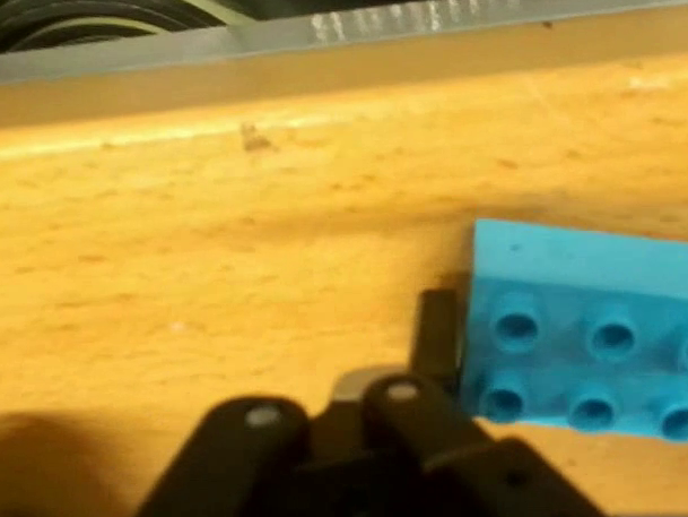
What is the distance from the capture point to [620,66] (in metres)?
0.15

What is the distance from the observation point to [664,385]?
142 millimetres

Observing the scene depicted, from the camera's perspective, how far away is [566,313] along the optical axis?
139 millimetres

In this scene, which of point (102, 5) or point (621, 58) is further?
point (102, 5)

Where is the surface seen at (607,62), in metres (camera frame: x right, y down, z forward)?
(0.050, -0.038, 0.155)

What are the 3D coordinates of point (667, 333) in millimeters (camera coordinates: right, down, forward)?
(56, 13, 138)

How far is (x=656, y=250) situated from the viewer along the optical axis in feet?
0.49

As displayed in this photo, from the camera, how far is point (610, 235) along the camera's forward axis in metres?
0.15

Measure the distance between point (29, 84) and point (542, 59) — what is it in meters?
0.12

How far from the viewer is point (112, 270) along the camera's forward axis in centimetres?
19.4

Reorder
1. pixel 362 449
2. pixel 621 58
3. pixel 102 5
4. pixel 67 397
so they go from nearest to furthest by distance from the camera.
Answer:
pixel 362 449 < pixel 621 58 < pixel 67 397 < pixel 102 5

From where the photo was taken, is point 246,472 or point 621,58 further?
point 621,58

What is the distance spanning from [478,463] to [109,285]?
124 mm

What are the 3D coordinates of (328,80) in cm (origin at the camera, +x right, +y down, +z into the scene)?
(-0.3, -3.6, 17.5)

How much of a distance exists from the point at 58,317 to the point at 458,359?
10.2cm

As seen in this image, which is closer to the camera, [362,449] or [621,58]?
[362,449]

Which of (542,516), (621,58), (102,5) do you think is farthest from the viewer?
(102,5)

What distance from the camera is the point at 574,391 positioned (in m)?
0.14

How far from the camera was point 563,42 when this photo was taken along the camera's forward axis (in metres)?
0.17

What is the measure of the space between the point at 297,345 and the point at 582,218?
0.07 metres

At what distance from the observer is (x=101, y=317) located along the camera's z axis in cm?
20.1

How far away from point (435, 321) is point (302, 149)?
49mm

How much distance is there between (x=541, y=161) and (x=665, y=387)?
52 mm
